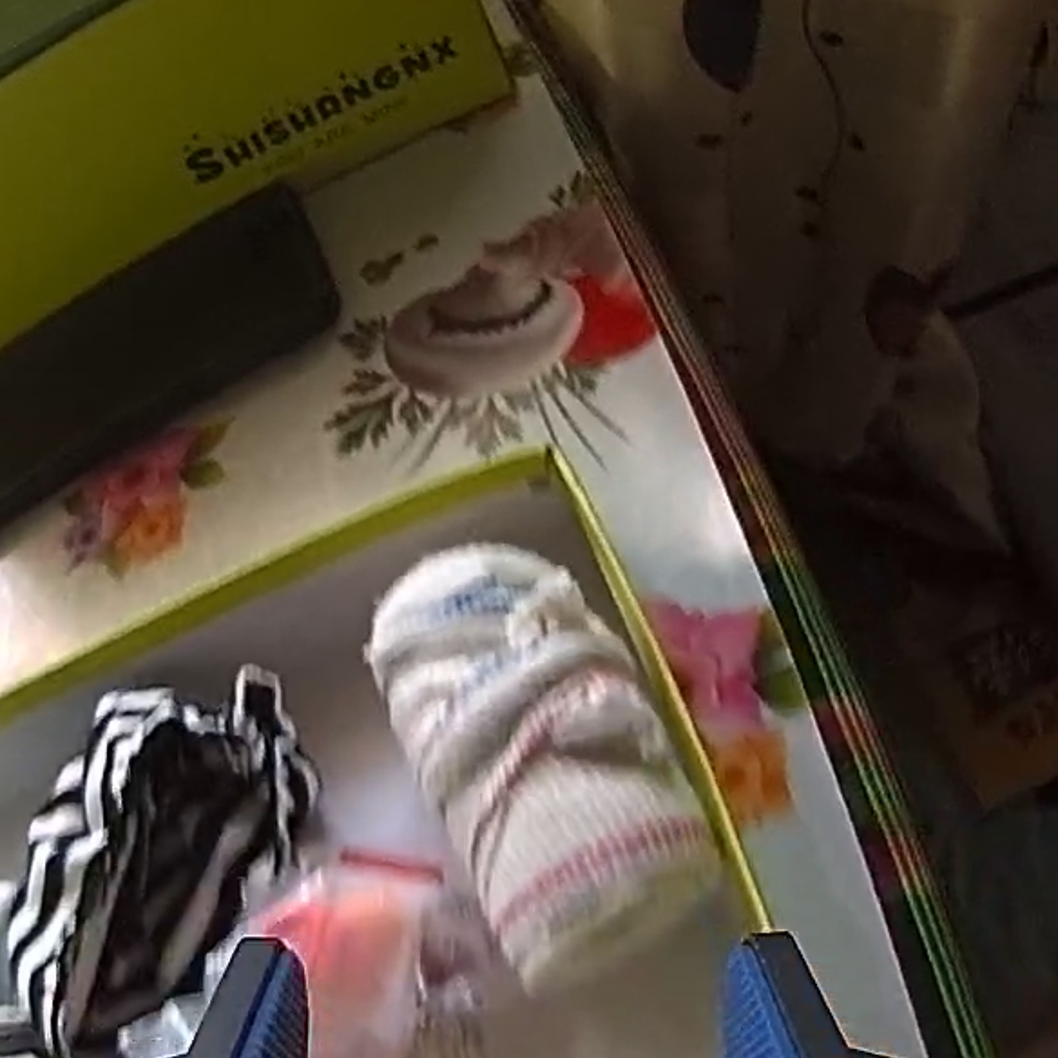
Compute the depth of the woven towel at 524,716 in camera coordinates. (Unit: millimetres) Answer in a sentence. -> The camera is 185 mm from the woven towel at 524,716.
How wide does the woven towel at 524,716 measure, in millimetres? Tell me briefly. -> Just about 41 mm.
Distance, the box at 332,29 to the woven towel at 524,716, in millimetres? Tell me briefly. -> approx 243 mm
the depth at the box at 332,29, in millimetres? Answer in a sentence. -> Its depth is about 300 mm.
